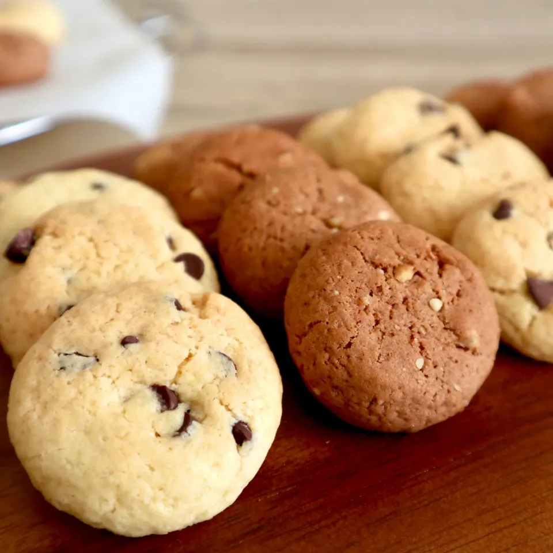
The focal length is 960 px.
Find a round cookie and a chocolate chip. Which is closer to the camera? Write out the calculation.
Round cookie: at (146, 409), depth ~ 19.0 cm
Chocolate chip: at (21, 246), depth ~ 22.0 cm
Depths: 19.0 < 22.0
Closer to the camera: round cookie
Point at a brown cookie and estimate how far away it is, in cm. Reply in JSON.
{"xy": [390, 326], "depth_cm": 20.4}
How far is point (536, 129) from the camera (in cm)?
27.6
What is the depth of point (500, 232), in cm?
22.5
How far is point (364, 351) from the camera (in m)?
0.201
